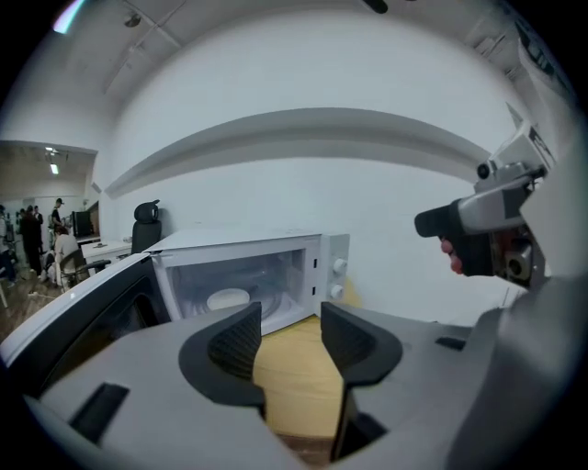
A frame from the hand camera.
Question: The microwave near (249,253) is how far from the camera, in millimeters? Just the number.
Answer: 251

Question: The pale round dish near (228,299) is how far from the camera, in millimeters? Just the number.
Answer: 309

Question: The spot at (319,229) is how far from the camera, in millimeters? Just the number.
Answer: 681

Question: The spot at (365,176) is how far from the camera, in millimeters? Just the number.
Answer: 605

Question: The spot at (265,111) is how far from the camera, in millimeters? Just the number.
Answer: 488

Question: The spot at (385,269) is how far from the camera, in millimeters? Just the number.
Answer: 637

